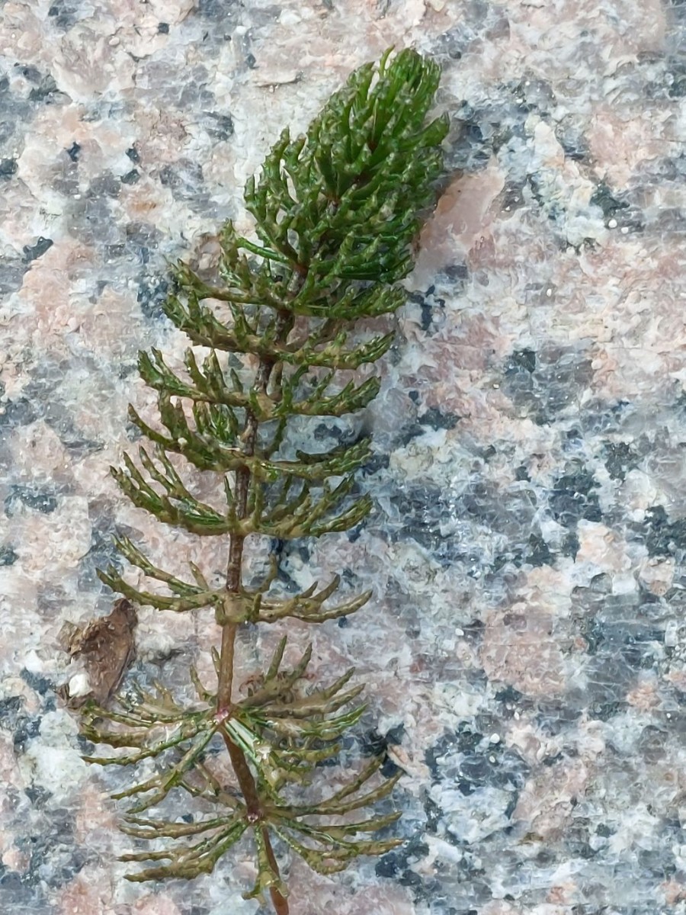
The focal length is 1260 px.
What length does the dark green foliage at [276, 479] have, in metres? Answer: 0.092 metres
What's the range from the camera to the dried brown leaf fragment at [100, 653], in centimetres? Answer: 16.2 centimetres
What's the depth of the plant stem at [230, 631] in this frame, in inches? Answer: 5.7 inches
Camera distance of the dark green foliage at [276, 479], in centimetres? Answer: 15.1 centimetres
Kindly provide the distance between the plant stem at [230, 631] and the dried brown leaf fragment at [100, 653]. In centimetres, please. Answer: 2.5 centimetres
